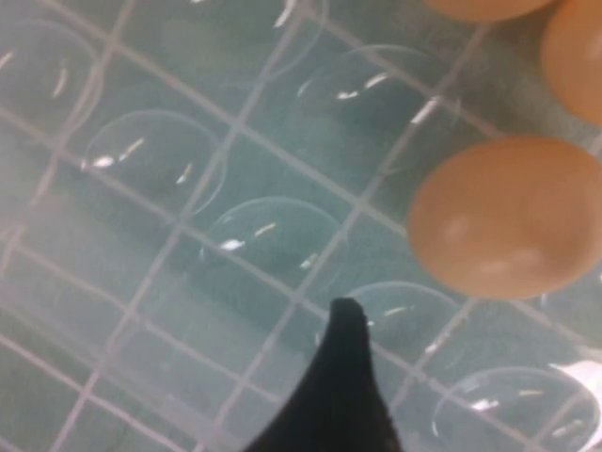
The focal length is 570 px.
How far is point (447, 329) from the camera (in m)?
0.192
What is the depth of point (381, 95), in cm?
17.6
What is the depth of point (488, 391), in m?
0.195
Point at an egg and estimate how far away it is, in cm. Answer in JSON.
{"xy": [504, 220], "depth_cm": 14.2}
